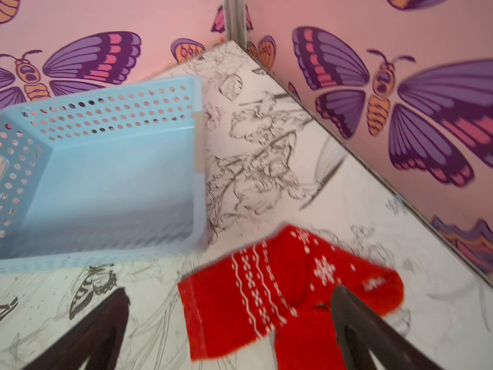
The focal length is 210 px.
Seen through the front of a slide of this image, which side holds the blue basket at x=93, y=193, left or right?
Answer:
left
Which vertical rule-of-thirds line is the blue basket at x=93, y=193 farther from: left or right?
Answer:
right
